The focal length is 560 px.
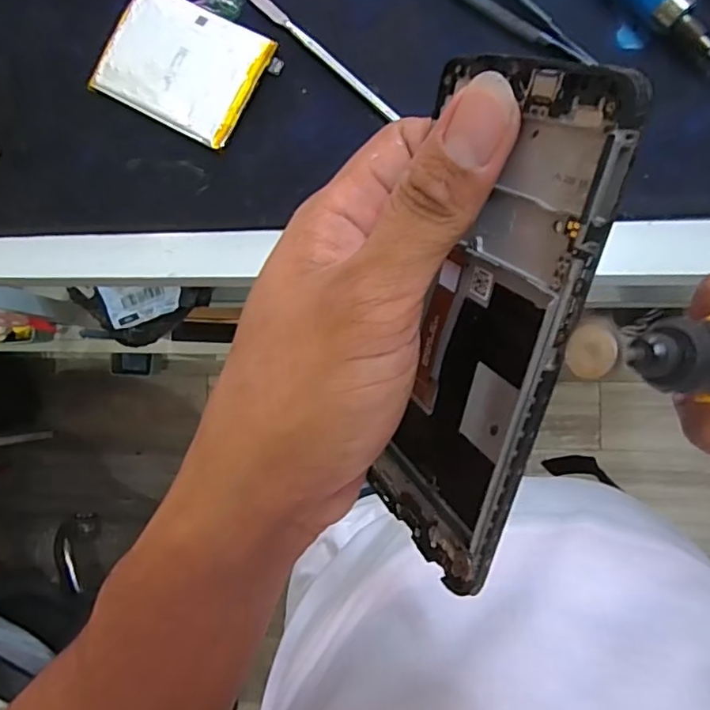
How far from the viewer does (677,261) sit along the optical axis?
10.99 inches

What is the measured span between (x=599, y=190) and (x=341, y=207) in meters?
0.076

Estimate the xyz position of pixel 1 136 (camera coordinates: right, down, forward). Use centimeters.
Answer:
(-18.8, -11.6, 29.1)

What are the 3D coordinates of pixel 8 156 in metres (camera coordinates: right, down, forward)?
(-0.184, -0.105, 0.290)

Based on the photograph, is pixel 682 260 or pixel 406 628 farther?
pixel 682 260

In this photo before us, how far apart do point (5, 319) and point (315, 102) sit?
20.59 inches

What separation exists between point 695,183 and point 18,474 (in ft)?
4.880

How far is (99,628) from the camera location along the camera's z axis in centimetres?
18.8

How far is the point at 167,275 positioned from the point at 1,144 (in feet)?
0.386

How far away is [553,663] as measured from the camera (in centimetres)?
19.5

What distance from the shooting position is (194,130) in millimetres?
279

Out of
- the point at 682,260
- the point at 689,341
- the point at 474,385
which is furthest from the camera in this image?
the point at 682,260

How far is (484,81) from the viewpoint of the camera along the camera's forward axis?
0.456 feet

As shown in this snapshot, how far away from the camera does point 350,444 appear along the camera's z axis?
0.491 feet

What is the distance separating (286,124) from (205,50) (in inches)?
2.21

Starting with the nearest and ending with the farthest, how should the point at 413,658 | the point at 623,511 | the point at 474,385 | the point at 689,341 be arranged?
1. the point at 689,341
2. the point at 474,385
3. the point at 413,658
4. the point at 623,511

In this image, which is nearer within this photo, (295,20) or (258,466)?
(258,466)

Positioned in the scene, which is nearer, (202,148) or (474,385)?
(474,385)

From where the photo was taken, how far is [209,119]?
278 mm

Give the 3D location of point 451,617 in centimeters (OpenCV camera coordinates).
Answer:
(3.7, 10.2, 22.2)

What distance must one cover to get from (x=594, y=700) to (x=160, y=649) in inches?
5.52

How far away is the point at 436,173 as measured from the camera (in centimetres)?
14.8

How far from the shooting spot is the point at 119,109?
28.7 cm
